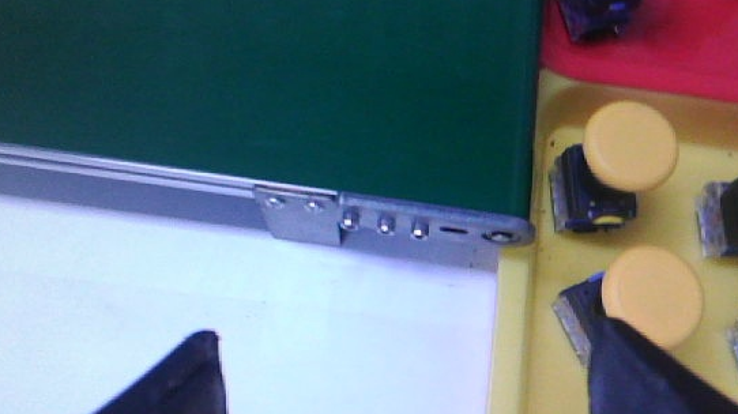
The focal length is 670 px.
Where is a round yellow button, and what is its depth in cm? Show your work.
Location: (629, 140)
Edge pixels: (583, 146), (677, 146)
Size in the image = 677 - 583 = 94 px
True size ~ 3.7 cm
Distance = focal length * true size / size in the image = 670 * 3.7 / 94 = 26.4 cm
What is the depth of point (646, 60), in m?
0.370
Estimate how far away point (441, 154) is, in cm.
27.2
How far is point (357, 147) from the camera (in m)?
0.271
